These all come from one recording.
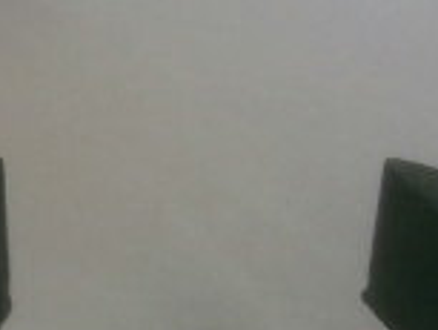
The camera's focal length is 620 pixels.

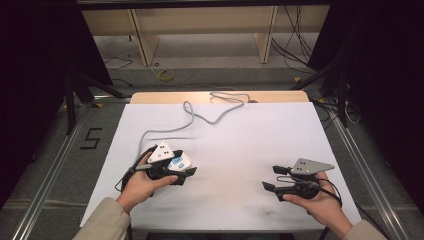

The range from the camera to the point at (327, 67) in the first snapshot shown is 26 cm.
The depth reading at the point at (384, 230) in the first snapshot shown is 10 cm.
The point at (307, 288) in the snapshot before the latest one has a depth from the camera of 19 cm.
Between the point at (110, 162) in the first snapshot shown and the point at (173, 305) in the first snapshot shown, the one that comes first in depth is the point at (173, 305) in the first snapshot shown.
